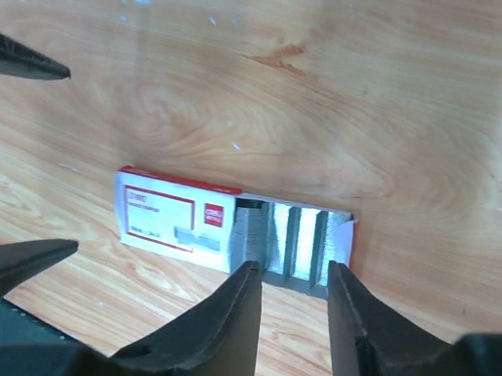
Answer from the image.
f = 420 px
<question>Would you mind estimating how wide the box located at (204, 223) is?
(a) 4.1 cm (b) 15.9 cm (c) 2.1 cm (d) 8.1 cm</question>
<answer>(a)</answer>
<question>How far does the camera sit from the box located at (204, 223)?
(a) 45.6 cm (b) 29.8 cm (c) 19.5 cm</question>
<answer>(c)</answer>
